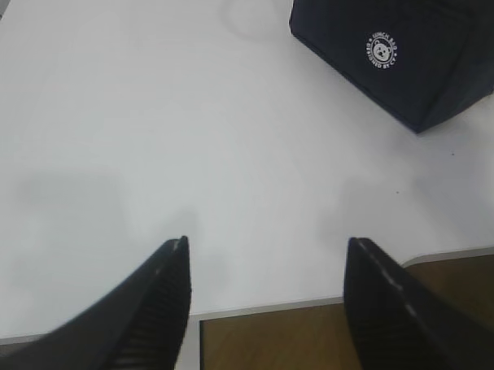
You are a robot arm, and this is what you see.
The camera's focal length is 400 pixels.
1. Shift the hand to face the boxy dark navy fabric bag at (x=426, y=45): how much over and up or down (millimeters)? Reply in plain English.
For a straight-on approach to the boxy dark navy fabric bag, shift the end effector 127 millimetres right and 44 millimetres up.
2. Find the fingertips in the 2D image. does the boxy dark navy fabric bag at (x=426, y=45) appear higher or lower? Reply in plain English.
In the 2D image, the boxy dark navy fabric bag at (x=426, y=45) appears higher than the fingertips.
